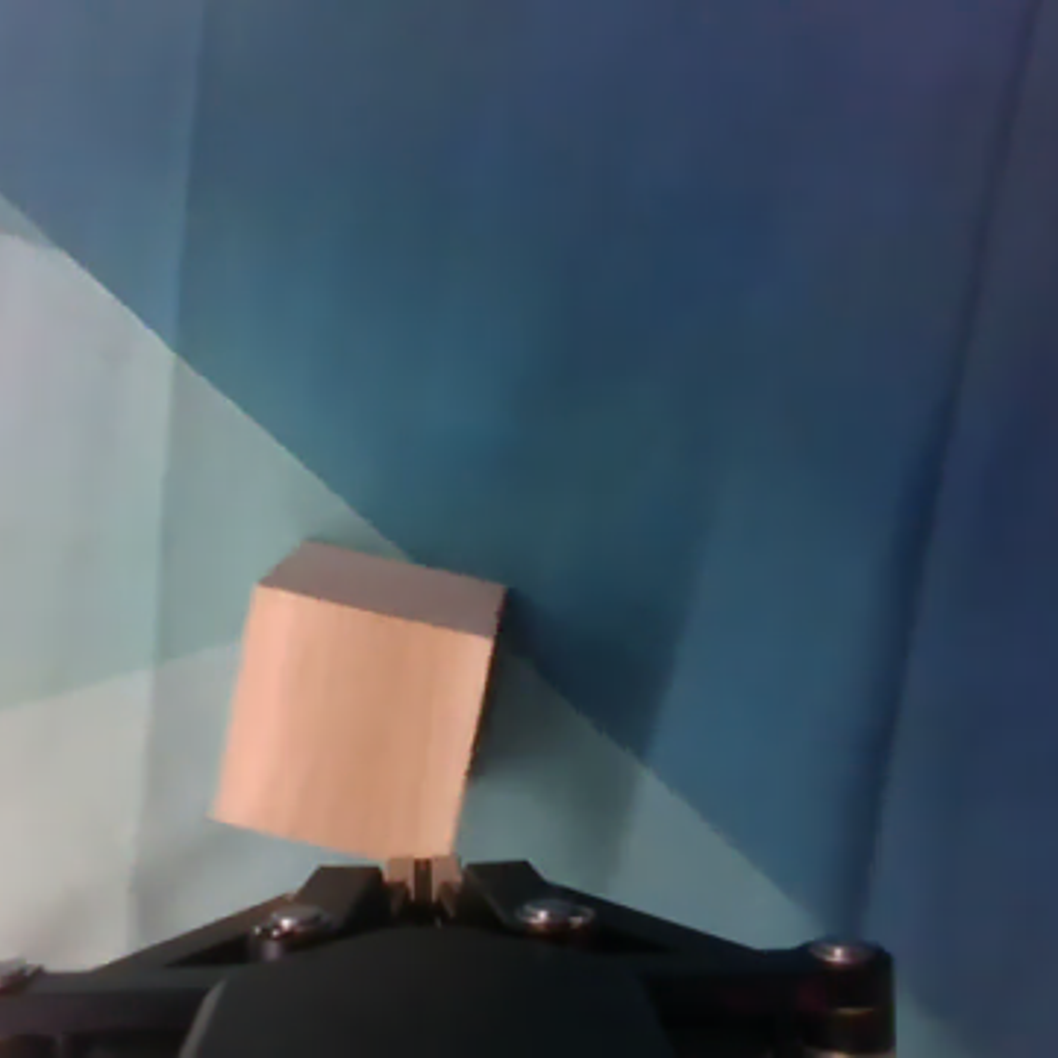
What's the grasp width for the block (inches)?
2.2

